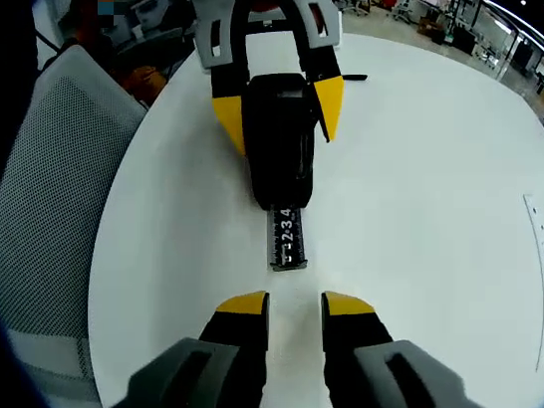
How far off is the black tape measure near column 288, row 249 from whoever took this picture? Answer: 14.4 cm
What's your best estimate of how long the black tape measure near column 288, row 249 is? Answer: 4.6 cm
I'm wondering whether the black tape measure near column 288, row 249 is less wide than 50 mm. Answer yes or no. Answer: Yes
